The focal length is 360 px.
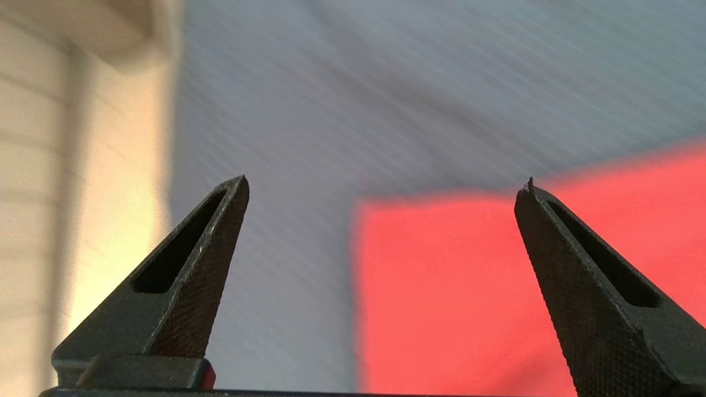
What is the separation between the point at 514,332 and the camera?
0.584ft

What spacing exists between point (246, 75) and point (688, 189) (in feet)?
0.791

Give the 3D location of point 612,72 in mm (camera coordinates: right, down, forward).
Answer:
(136, -70, 186)

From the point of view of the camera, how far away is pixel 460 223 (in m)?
0.187

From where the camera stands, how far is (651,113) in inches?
7.09

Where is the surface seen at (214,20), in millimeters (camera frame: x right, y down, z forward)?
(-87, -116, 222)

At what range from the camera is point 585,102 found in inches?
7.31

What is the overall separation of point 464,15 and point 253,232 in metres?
0.172

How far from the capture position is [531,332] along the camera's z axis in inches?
6.95

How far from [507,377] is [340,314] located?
9.0cm

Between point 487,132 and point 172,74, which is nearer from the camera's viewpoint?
point 487,132

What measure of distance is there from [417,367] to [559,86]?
166 millimetres

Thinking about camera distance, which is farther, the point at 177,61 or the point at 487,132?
the point at 177,61

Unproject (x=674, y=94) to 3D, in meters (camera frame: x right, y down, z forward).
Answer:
(0.164, -0.057, 0.180)

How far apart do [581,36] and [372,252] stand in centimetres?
16.3

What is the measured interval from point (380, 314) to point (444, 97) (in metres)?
0.122

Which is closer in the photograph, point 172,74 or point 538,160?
point 538,160

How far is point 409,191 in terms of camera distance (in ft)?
0.633

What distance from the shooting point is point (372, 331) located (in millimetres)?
189

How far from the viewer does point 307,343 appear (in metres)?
0.197

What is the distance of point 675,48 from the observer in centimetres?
18.4
